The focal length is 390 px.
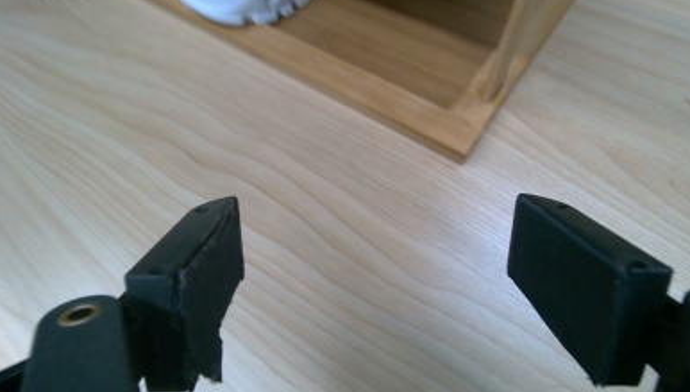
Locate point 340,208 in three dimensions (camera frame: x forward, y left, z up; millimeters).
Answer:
(197, 2, -6)

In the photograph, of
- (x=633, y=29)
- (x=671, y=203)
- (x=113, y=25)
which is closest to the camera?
(x=671, y=203)

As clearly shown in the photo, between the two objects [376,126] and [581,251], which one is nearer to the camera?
[581,251]

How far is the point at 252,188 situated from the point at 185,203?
0.037 meters

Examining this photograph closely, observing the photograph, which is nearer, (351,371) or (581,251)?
(581,251)

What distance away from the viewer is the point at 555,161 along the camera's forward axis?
19.9 cm

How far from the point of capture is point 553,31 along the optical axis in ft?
0.785

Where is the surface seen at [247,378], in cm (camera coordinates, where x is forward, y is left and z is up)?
(16.4, 4.1, -7.7)

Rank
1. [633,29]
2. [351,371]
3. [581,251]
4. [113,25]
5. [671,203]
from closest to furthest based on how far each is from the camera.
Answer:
[581,251], [351,371], [671,203], [633,29], [113,25]

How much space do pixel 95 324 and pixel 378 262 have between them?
0.440 feet

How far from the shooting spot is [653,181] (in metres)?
0.190

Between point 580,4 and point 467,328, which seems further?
point 580,4

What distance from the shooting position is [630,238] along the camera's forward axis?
0.178 metres

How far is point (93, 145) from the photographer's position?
227 millimetres

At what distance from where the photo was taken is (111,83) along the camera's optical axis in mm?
249

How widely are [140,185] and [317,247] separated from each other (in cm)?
10.6

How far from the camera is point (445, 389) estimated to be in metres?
0.156

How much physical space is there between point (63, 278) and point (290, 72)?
0.164 metres

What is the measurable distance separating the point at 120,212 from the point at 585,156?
24.4 centimetres

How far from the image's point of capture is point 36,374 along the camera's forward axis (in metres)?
0.051

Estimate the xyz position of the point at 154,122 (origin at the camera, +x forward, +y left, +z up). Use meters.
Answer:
(0.231, 0.114, 0.044)

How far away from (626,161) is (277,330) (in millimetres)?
190

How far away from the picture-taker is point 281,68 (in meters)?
0.241
